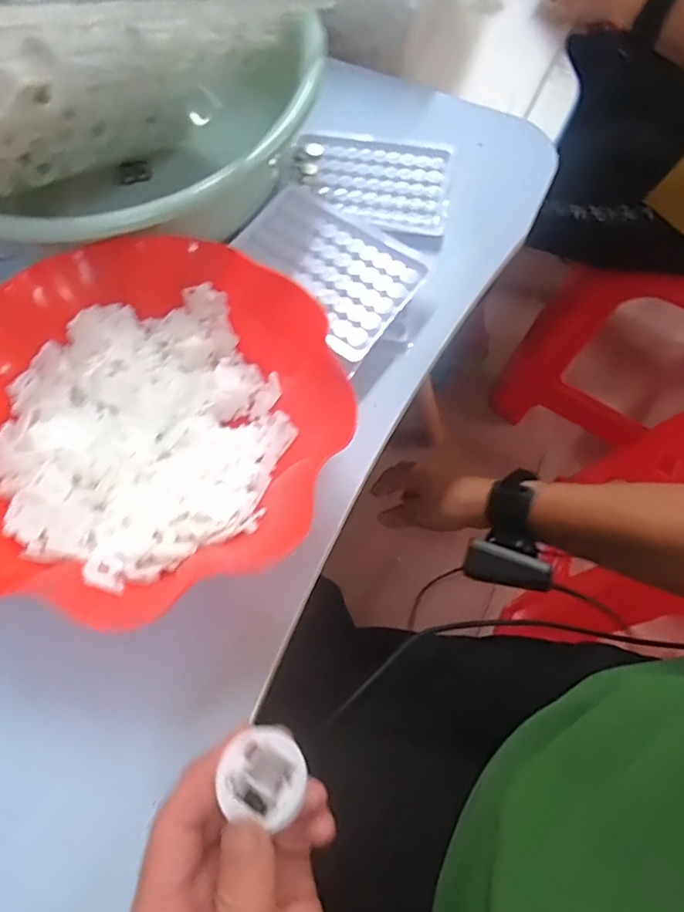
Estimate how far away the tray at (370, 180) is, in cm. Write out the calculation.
Opposite edges: (289, 175), (448, 194)
True size ≈ 12.6 cm
Size in the image = sqrt((448 - 289)^2 + (194 - 175)^2) = 160 px
Focal length ≈ 570 px
Depth = focal length * true size / size in the image = 570 * 12.6 / 160 = 44.9 cm
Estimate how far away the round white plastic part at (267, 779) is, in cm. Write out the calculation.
Opposite edges: (270, 725), (270, 833)
True size ≈ 4.1 cm
Size in the image = 833 - 725 = 108 px
Depth = focal length * true size / size in the image = 570 * 4.1 / 108 = 21.6 cm
